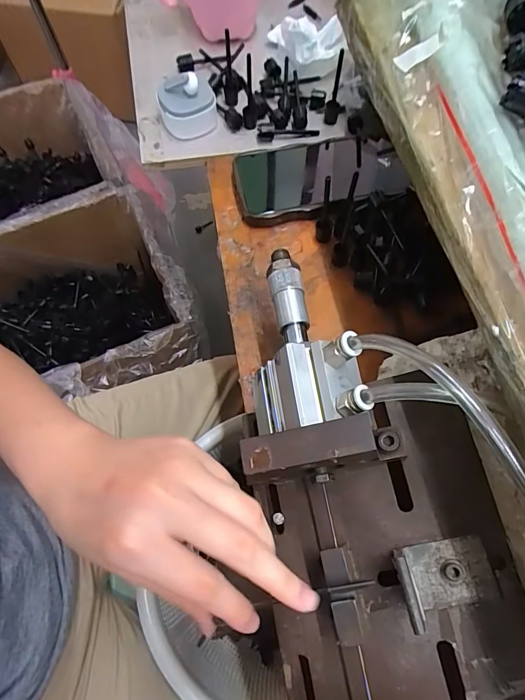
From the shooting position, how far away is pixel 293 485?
0.26 metres

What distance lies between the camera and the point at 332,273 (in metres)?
0.36

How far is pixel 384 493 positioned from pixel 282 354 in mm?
111

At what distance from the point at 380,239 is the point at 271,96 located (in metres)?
0.21

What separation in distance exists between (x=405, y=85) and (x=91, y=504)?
28.2 cm

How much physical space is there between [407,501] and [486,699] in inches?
4.26

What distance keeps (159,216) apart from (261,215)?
19.66 inches

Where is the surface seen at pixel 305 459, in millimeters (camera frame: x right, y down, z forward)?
(22, 58, 195)

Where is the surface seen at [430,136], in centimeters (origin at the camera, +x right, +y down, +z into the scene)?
(9.1, -11.3, 23.2)

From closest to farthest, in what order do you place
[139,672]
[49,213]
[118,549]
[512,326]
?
[118,549], [512,326], [139,672], [49,213]

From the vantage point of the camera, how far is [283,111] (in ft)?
1.44

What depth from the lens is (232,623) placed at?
175mm

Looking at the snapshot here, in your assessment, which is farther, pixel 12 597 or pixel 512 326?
pixel 12 597

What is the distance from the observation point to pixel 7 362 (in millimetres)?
301

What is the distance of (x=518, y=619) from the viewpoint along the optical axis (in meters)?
0.19

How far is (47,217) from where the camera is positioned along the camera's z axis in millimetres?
738

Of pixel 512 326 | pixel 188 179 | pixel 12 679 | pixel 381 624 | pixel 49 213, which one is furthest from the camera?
pixel 188 179

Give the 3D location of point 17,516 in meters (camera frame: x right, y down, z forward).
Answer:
(-0.212, 0.146, 0.323)

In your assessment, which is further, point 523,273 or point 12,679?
point 12,679

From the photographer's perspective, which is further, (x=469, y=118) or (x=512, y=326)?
(x=469, y=118)

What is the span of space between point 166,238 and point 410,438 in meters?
0.73

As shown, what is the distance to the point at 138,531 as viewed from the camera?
6.10 inches

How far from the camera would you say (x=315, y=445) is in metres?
0.20
